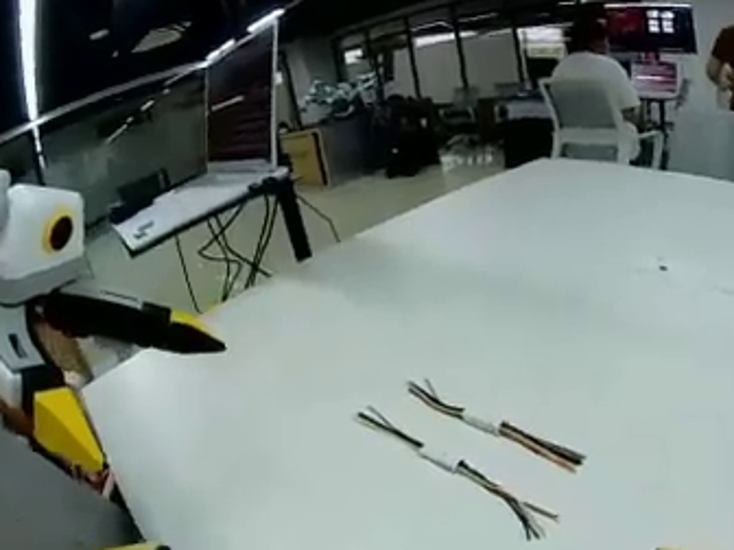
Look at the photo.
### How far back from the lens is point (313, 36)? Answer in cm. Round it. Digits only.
551

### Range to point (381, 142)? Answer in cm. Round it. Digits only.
527

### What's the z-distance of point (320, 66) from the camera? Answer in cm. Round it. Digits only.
560

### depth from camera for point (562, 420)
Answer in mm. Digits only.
306

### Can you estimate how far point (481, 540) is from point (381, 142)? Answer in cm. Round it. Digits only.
533

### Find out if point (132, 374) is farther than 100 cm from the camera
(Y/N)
N

